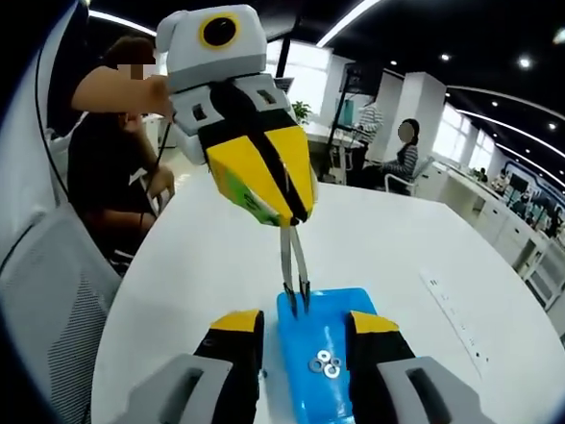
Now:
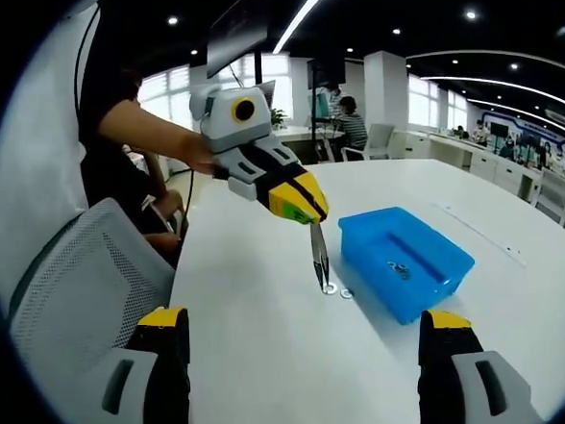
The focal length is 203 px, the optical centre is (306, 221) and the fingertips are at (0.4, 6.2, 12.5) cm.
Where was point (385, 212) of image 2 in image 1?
[346, 291]
